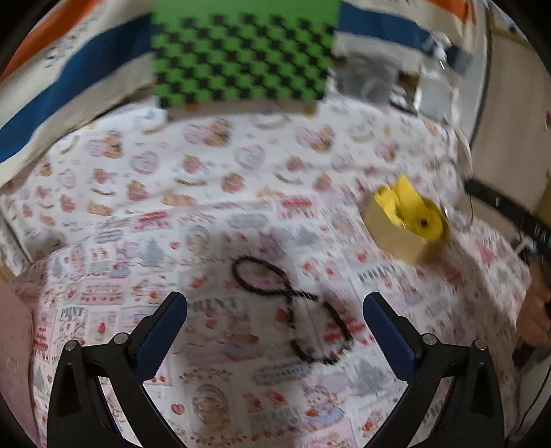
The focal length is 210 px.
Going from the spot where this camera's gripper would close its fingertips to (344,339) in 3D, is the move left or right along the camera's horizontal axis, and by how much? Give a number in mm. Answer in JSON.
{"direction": "right", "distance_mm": 59}

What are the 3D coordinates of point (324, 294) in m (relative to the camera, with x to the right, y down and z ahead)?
(0.046, 0.058, 0.189)

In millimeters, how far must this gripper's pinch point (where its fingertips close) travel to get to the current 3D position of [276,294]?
58

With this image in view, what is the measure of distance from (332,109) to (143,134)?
22.6 centimetres

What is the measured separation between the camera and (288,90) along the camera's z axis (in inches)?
6.99

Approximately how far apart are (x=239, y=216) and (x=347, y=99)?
0.709ft

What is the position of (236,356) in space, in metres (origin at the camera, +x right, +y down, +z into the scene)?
(-0.030, 0.095, 0.140)

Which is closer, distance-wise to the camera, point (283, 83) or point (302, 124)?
point (283, 83)

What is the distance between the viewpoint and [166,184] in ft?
0.794

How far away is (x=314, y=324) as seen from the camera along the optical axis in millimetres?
167

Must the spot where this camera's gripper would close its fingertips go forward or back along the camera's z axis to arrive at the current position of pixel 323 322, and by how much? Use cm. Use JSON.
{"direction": "forward", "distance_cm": 3.8}

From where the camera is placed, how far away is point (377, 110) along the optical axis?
0.234 meters

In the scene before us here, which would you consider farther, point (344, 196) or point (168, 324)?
point (344, 196)

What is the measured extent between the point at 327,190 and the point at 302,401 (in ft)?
0.921

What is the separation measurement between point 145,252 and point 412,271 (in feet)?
1.011

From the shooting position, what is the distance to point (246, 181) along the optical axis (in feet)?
0.899

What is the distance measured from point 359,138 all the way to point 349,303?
0.220 meters

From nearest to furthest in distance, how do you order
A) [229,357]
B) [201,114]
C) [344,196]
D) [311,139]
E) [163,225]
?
[229,357], [201,114], [163,225], [311,139], [344,196]

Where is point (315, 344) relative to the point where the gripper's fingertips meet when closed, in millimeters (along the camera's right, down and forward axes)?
(33, 57, 23)

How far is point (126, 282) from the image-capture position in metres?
0.178

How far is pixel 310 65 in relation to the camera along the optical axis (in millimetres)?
160

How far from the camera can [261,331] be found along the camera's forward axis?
6.23 inches

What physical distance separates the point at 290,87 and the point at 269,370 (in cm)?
25.3

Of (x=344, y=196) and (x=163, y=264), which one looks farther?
(x=344, y=196)

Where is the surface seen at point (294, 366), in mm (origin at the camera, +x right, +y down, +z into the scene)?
(15, 102, 138)

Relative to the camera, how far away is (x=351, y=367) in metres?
0.136

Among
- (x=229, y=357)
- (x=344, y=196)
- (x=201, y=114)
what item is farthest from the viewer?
(x=344, y=196)
